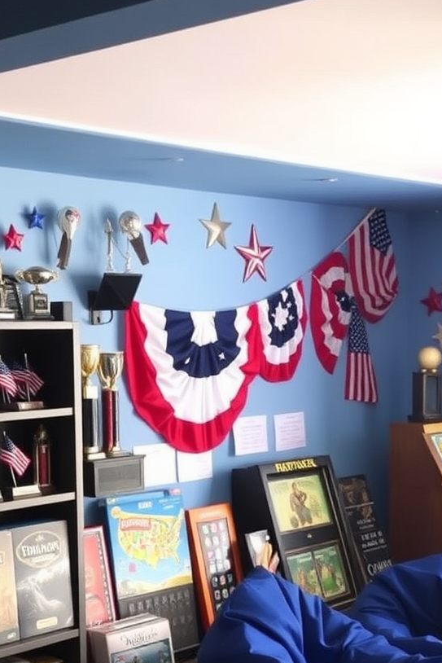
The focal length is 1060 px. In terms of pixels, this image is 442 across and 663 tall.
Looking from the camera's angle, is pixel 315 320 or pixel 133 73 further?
pixel 315 320

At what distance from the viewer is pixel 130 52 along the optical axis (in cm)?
300

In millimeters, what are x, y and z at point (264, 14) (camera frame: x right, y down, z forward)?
(106, -790, 2753)

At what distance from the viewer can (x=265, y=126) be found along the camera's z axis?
4.10 m

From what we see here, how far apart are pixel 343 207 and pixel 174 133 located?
97.3 inches

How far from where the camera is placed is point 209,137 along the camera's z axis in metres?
4.23

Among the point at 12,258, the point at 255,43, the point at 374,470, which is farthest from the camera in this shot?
the point at 374,470

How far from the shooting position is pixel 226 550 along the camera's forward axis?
5.42 m

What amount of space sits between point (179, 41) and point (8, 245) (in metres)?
1.85

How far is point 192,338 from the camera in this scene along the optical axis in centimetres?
538

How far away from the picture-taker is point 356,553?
238 inches

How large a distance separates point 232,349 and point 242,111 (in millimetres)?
1966

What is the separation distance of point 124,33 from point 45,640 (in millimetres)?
2714

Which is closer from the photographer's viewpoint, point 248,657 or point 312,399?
point 248,657

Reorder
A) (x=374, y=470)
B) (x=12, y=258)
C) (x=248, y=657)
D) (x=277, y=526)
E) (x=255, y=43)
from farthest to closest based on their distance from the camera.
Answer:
(x=374, y=470) > (x=277, y=526) > (x=12, y=258) > (x=248, y=657) > (x=255, y=43)

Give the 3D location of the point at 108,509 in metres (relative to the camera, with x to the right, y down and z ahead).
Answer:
(-0.52, 0.83, 4.89)

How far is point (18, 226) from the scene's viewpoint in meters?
4.60

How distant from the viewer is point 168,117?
3.85 meters

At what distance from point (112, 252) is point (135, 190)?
0.35 metres

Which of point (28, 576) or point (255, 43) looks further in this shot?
point (28, 576)

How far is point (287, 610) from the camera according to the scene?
4.19m

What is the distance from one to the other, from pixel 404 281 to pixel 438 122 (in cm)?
280

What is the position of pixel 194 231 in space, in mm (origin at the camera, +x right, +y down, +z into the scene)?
(-138, -502, 5456)
